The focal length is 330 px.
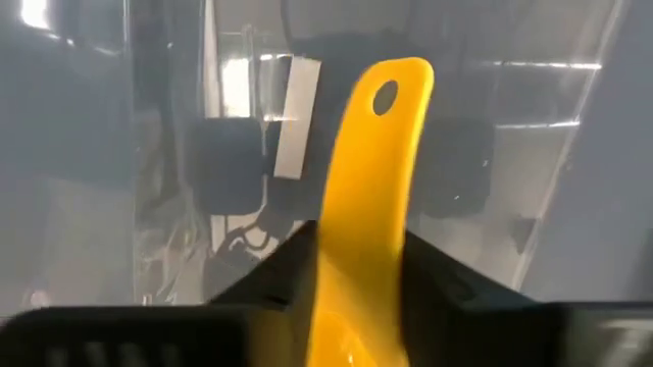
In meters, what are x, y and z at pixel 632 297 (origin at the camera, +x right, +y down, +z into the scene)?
(0.114, 0.042, 0.123)

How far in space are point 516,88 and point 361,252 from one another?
0.067 meters

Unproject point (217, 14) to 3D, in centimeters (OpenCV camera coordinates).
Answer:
(-2.9, -4.6, 9.1)

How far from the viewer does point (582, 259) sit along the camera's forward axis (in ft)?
0.385

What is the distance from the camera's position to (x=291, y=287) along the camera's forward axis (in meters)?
0.065

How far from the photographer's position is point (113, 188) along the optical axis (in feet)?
0.343

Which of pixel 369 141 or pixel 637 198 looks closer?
pixel 369 141

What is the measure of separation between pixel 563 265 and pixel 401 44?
96mm

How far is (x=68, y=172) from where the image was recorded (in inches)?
4.09

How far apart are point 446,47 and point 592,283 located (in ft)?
0.332

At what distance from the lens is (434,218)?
11.1cm

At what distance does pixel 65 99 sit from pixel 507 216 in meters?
0.142

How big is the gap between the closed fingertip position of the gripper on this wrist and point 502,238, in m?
0.050

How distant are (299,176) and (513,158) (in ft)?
0.221

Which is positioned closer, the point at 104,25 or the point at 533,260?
the point at 104,25

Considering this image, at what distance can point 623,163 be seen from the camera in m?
0.107

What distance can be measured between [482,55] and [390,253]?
0.205ft

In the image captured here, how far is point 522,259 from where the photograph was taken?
116 mm

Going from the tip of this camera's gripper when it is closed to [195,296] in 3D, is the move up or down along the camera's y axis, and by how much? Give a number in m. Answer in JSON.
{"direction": "down", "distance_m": 0.020}

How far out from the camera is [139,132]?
0.328 ft

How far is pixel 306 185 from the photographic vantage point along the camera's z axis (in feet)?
0.348

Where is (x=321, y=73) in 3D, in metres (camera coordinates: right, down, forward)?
(-0.001, -0.031, 0.096)

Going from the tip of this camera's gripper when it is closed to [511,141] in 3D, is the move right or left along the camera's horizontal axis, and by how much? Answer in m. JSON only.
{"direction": "right", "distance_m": 0.047}

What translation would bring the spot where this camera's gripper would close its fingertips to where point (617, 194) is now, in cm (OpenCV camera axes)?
(8.7, -1.5, 0.1)

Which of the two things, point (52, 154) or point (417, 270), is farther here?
point (52, 154)
